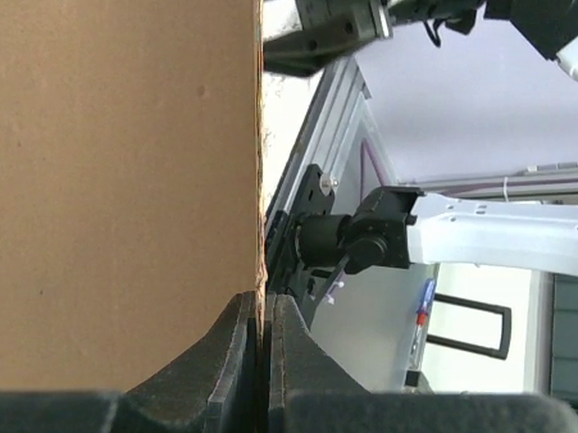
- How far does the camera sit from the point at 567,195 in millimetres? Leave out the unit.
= 800
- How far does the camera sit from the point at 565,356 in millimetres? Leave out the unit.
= 2192
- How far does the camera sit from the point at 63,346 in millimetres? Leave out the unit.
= 177
